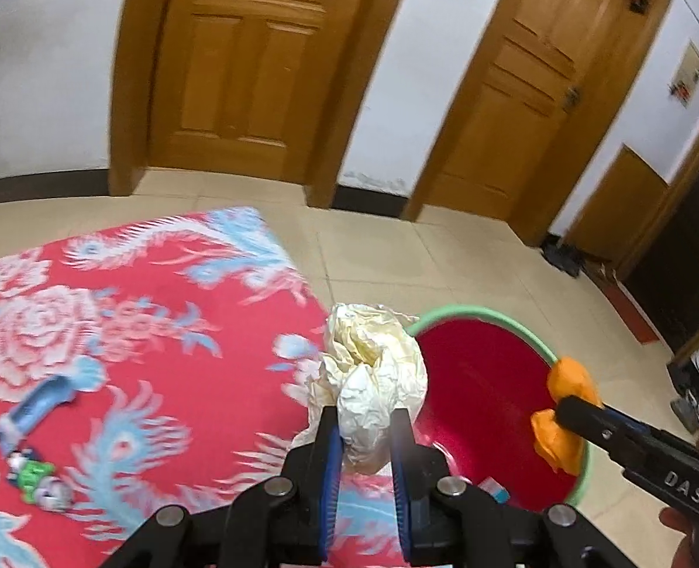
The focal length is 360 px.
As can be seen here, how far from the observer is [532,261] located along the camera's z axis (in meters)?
1.85

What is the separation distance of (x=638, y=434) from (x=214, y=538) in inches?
6.54

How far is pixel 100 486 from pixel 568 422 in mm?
266

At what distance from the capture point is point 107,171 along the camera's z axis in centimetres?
119.0

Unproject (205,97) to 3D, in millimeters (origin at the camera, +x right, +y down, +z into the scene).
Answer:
(-634, -830, 1338)

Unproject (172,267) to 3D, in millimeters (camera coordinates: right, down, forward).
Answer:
(-155, -18, 288)

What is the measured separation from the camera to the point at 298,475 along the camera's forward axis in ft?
0.27

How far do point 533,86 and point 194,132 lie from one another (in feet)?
5.50

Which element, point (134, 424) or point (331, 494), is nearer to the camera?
point (331, 494)

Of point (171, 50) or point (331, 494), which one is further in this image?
point (171, 50)

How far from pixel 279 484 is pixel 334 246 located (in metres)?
1.32

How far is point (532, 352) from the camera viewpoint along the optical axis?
376mm

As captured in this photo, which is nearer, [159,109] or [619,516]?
[619,516]

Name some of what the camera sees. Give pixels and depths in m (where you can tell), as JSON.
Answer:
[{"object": "small green toy", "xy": [35, 477]}, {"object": "red floral table", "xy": [141, 349], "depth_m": 0.220}, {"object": "orange wad", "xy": [558, 443], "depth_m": 0.159}, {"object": "blue tube", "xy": [32, 410]}]

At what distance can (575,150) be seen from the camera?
163.8 centimetres

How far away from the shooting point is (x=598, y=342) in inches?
57.68

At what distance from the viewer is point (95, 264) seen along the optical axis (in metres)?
0.27

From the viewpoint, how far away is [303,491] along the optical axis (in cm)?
7.6
